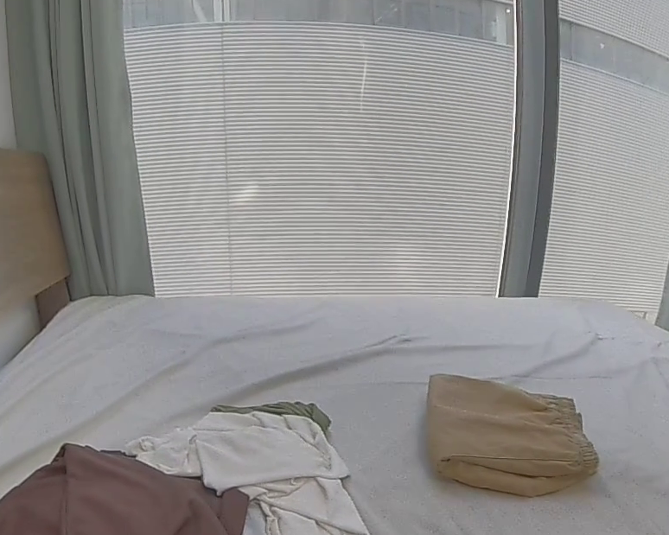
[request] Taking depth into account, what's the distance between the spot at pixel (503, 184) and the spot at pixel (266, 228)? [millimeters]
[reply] I get 896 mm.
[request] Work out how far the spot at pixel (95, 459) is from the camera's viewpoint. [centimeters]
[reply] Looks like 42.6 cm.
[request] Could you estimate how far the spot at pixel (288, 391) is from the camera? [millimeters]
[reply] Around 747 mm.
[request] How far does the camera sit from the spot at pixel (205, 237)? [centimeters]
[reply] Maybe 151.3 cm.
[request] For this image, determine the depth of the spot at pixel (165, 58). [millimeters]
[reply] The depth is 1398 mm.
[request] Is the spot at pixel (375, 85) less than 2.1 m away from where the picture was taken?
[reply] yep
